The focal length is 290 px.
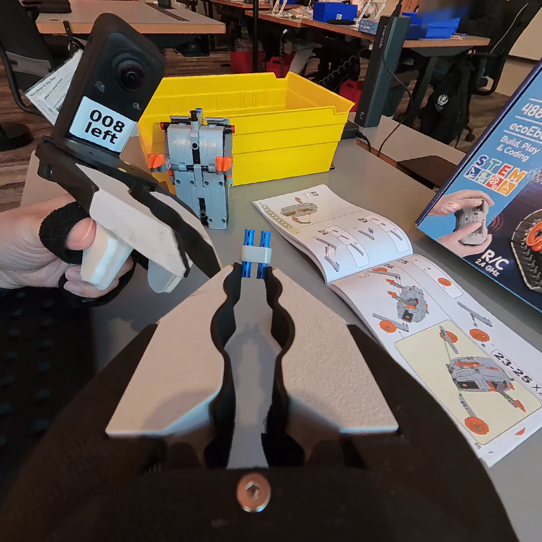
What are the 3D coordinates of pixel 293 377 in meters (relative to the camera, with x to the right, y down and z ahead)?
(0.006, 0.029, 0.074)

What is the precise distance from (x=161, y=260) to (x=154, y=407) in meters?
0.09

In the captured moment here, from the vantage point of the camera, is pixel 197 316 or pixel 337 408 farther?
pixel 197 316

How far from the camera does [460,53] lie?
222.2 cm

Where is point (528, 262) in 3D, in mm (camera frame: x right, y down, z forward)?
(235, -5, 277)

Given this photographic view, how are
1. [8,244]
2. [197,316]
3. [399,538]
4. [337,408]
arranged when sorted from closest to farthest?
[399,538] < [337,408] < [197,316] < [8,244]

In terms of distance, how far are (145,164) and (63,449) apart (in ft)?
1.70

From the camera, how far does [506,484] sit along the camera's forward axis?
7.21 inches

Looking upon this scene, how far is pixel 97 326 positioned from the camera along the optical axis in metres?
0.25

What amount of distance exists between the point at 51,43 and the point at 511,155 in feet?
6.47

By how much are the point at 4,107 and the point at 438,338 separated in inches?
159.32

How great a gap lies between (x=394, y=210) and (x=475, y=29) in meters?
2.68

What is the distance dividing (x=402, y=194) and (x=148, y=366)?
0.47 meters

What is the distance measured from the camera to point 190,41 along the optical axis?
4.971 feet

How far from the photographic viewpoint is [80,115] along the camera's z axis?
0.670 ft

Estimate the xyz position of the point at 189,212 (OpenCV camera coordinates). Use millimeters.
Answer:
(-60, -41, 211)

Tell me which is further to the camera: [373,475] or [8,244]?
[8,244]

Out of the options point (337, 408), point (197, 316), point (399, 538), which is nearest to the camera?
point (399, 538)

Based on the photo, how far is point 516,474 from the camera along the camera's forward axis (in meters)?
0.19

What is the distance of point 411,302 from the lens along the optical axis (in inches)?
11.27

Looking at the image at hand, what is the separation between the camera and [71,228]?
16.6 cm

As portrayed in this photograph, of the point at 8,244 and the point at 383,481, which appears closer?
the point at 383,481

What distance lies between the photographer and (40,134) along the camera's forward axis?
2338 millimetres
